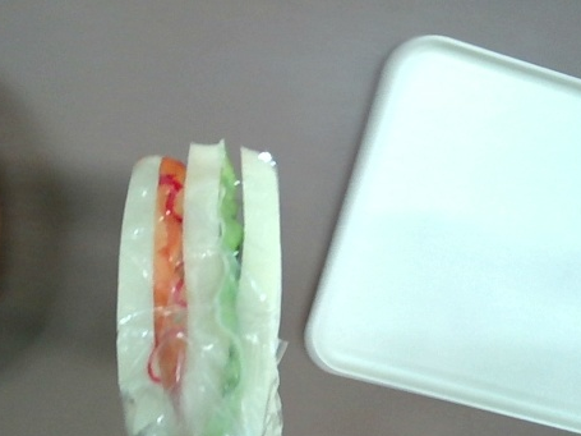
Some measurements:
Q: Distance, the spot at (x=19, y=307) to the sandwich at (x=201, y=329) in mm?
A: Best guess: 336 millimetres.
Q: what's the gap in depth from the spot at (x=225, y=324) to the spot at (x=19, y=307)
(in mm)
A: Depth difference is 269 millimetres.
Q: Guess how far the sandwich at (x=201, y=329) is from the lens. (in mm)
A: It's about 109 millimetres away.
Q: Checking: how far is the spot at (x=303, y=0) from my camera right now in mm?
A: It's about 362 millimetres away.
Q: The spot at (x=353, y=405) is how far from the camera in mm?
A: 400 millimetres or so.
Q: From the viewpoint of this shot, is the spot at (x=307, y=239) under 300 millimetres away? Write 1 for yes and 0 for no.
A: 0
